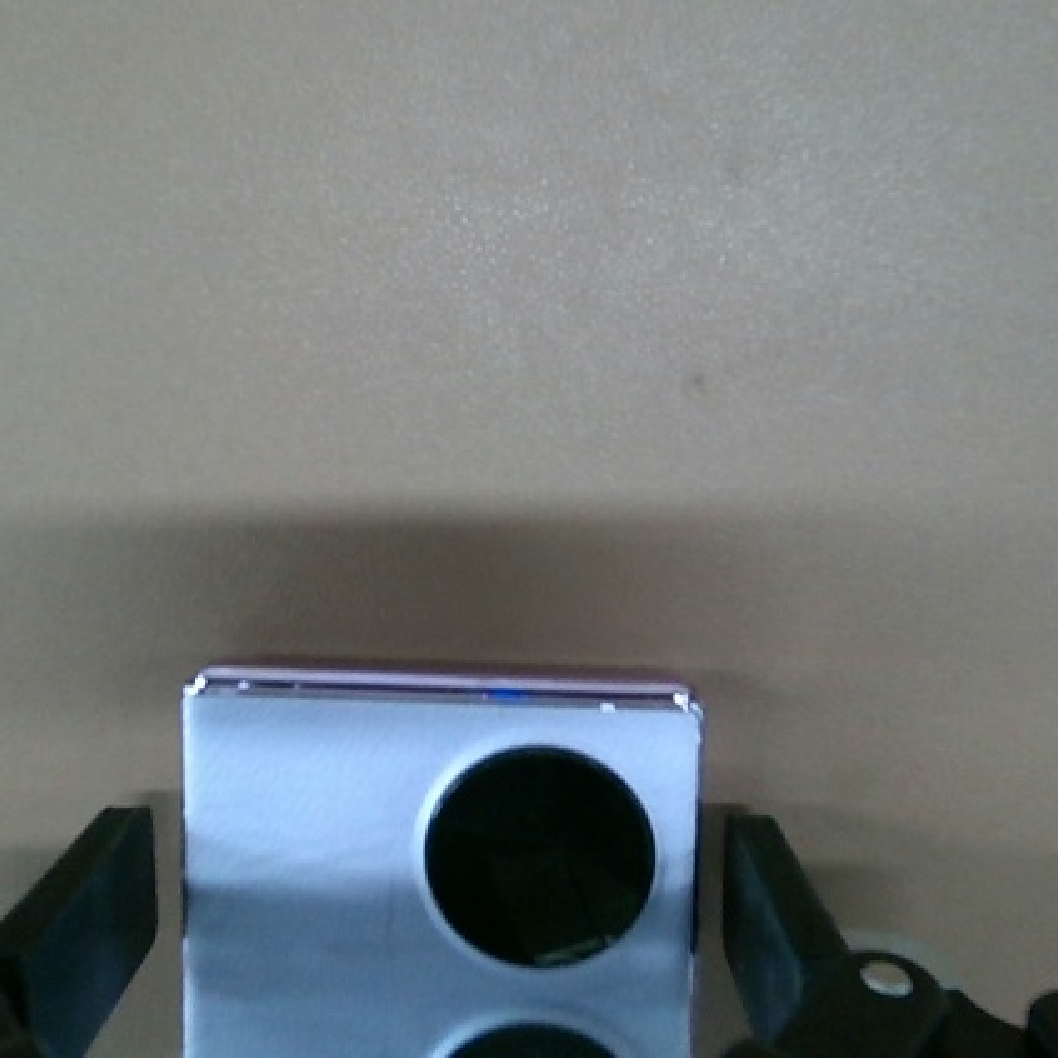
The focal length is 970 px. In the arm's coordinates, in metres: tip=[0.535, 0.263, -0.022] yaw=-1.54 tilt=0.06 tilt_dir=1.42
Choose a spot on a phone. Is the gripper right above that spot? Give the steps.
Phone: pixel (441, 859)
Where the gripper would land: (442, 835)
Gap right in the image ≈ 0.003 m
Gap up in the image ≈ 0.011 m (measured parallel to the ground, though from here the point appears below the landing spot)
Image right, in the arm's axes = (cos(yaw), sin(yaw)) = (cos(-1.54), sin(-1.54)) = (0.031, -1.000)
Image up, in the arm's axes = (-sin(yaw), cos(yaw)) = (1.000, 0.031)
Move = gap right * image right + gap up * image up = 0.003 * (0.031, -1.000) + 0.011 * (1.000, 0.031) = (0.011, -0.003) m
Target = tip + move = (0.535, 0.263) + (0.011, -0.003) = (0.546, 0.260) m
Distance to move = sqrt(0.011^2 + (-0.003)^2) = 0.011 m
Lined up (within 0.02 m)? 0.011 < 0.02, so yes
